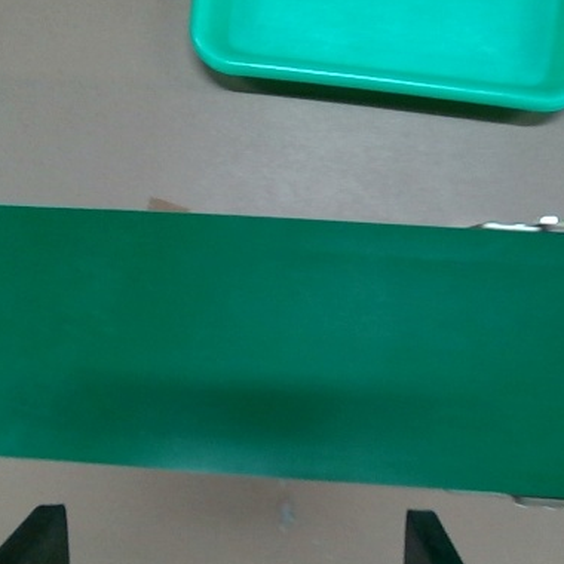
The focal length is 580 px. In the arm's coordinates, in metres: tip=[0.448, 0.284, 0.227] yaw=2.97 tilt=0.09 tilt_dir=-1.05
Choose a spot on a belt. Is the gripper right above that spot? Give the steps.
Belt: at (232, 345)
Where the gripper would land: (275, 407)
Gap right in the image ≈ -0.023 m
Gap up in the image ≈ 0.036 m
Image right, in the arm's axes = (cos(yaw), sin(yaw)) = (cos(2.97), sin(2.97)) = (-0.985, 0.171)
Image up, in the arm's axes = (-sin(yaw), cos(yaw)) = (-0.171, -0.985)
Move = gap right * image right + gap up * image up = -0.023 * (-0.985, 0.171) + 0.036 * (-0.171, -0.985) = (0.016, -0.039) m
Goal = tip + move = (0.448, 0.284) + (0.016, -0.039) = (0.464, 0.245) m
Distance to move = sqrt(0.016^2 + (-0.039)^2) = 0.042 m
Lined up (within 0.02 m)? 0.042 >= 0.02, so no
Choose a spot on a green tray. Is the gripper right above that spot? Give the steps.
Green tray: at (395, 24)
Where the gripper would land: (275, 407)
Gap right in the image ≈ 0.079 m
Gap up in the image ≈ 0.240 m
Image right, in the arm's axes = (cos(yaw), sin(yaw)) = (cos(2.97), sin(2.97)) = (-0.985, 0.171)
Image up, in the arm's axes = (-sin(yaw), cos(yaw)) = (-0.171, -0.985)
Move = gap right * image right + gap up * image up = 0.079 * (-0.985, 0.171) + 0.240 * (-0.171, -0.985) = (-0.119, -0.223) m
Goal = tip + move = (0.448, 0.284) + (-0.119, -0.223) = (0.329, 0.061) m
Distance to move = sqrt((-0.119)^2 + (-0.223)^2) = 0.253 m
Lined up (within 0.02 m)? 0.253 >= 0.02, so no
